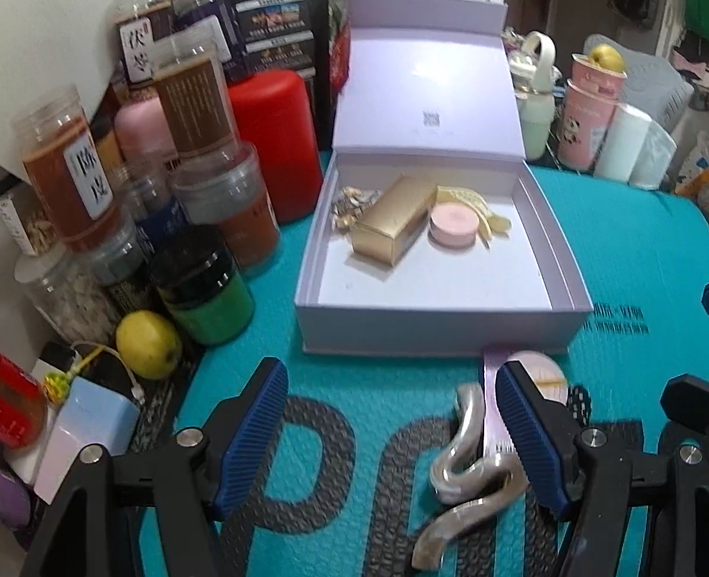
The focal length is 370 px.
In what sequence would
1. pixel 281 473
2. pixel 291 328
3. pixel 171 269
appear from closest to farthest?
pixel 281 473 → pixel 171 269 → pixel 291 328

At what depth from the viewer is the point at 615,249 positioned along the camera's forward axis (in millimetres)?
344

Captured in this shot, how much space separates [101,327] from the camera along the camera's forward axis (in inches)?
11.10

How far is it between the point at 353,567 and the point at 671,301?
40.0 centimetres

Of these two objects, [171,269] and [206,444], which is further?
[171,269]

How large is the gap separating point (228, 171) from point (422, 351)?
0.210 metres

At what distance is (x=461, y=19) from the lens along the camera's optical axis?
1.287 ft

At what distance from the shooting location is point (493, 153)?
14.60 inches

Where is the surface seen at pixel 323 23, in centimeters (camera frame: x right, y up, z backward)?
(-4.6, 32.4, -36.4)

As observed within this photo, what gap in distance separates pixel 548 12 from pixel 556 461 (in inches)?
160.90

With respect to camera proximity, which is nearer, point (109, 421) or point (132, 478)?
point (132, 478)

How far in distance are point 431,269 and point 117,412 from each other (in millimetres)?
301

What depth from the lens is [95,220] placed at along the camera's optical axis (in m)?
0.218

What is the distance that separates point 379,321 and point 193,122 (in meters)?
0.210

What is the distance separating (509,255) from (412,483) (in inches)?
9.42

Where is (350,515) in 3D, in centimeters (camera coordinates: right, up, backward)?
(-0.6, -14.6, -20.2)

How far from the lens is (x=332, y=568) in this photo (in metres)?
0.177

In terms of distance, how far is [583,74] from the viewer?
366 mm

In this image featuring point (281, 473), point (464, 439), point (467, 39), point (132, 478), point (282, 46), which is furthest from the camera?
point (467, 39)

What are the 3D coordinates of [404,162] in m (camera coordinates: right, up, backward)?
(0.055, 0.141, -0.390)

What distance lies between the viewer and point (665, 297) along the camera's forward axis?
0.963ft

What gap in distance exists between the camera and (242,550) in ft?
0.604

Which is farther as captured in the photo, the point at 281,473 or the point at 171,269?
the point at 171,269
